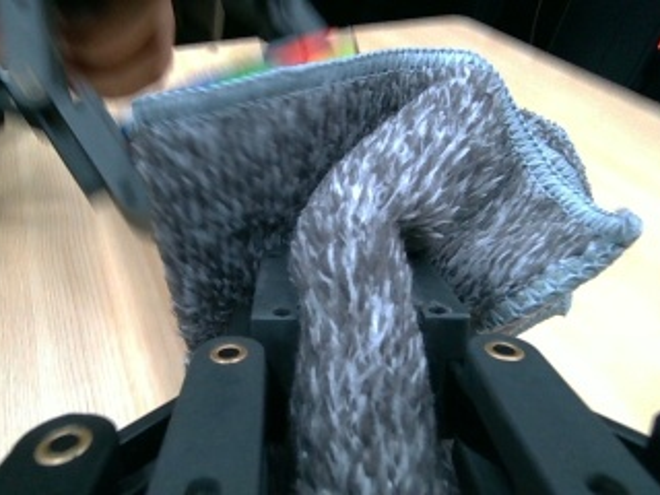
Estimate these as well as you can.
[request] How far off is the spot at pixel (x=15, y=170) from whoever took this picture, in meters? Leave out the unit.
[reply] 0.292
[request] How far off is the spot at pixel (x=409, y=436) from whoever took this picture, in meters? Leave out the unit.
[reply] 0.064
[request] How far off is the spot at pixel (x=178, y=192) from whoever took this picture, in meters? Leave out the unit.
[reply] 0.084
